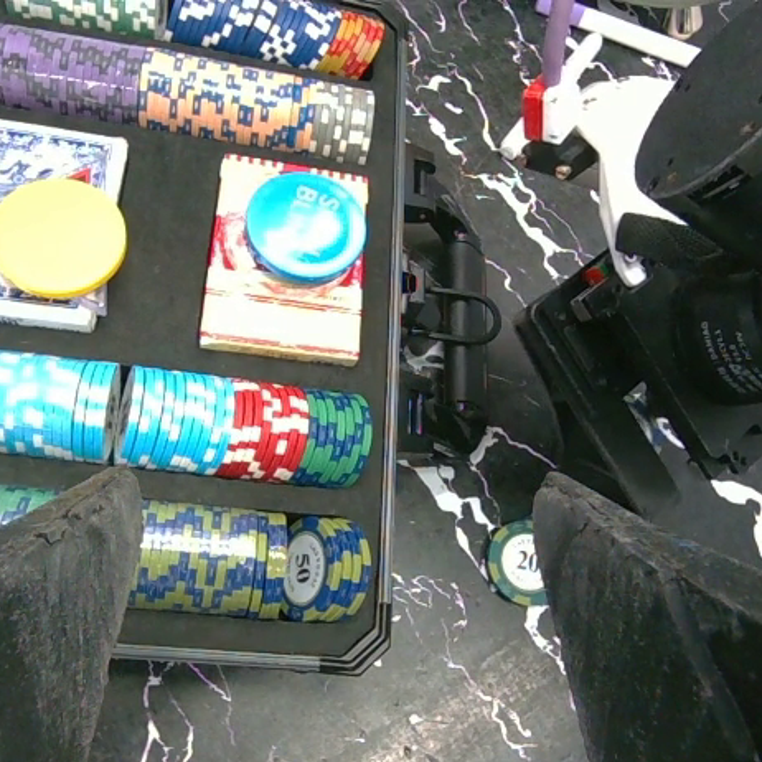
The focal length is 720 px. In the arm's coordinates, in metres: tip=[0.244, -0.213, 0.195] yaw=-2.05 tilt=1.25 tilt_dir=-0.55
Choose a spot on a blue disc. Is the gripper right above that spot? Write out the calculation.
Blue disc: at (304, 218)
Going straight down, the gripper lands at: (273, 566)
Offset right in the image ~ 0.006 m
Offset up in the image ~ 0.137 m
Image right, in the arm's axes = (cos(yaw), sin(yaw)) = (cos(-2.05), sin(-2.05)) = (-0.461, -0.887)
Image up, in the arm's axes = (-sin(yaw), cos(yaw)) = (0.887, -0.461)
Move = offset right * image right + offset up * image up = 0.006 * (-0.461, -0.887) + 0.137 * (0.887, -0.461) = (0.119, -0.068) m
Target = tip + move = (0.244, -0.213) + (0.119, -0.068) = (0.363, -0.281) m
Distance to move = sqrt(0.119**2 + (-0.068)**2) = 0.137 m
Lined up (within 0.02 m)? 0.137 >= 0.02, so no
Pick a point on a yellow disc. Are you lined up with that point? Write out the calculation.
Yellow disc: at (55, 235)
Going straight down, the gripper lands at: (273, 566)
Offset right in the image ~ -0.088 m
Offset up in the image ~ 0.119 m
Image right, in the arm's axes = (cos(yaw), sin(yaw)) = (cos(-2.05), sin(-2.05)) = (-0.461, -0.887)
Image up, in the arm's axes = (-sin(yaw), cos(yaw)) = (0.887, -0.461)
Move = offset right * image right + offset up * image up = -0.088 * (-0.461, -0.887) + 0.119 * (0.887, -0.461) = (0.146, 0.023) m
Target = tip + move = (0.244, -0.213) + (0.146, 0.023) = (0.390, -0.190) m
Distance to move = sqrt(0.146**2 + 0.023**2) = 0.148 m
Lined up (within 0.02 m)? 0.148 >= 0.02, so no
